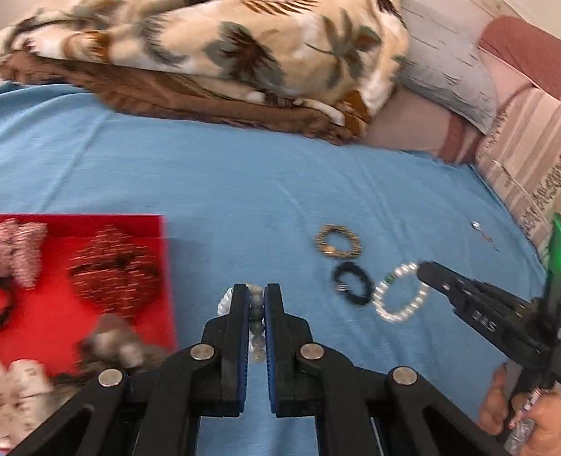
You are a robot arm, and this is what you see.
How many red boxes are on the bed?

There is one red box on the bed.

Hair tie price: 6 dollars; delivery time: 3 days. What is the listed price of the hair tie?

The hair tie is listed at 6 dollars.

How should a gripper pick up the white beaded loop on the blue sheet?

Gently, pinching its edge without over-stretching it.

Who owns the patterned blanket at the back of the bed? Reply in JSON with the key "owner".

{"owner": "can't tell from the photo"}

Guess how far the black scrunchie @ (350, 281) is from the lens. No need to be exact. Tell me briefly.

Estimated at 34 cm.

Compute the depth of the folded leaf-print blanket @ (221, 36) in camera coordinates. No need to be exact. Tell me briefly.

Looks like 40 cm.

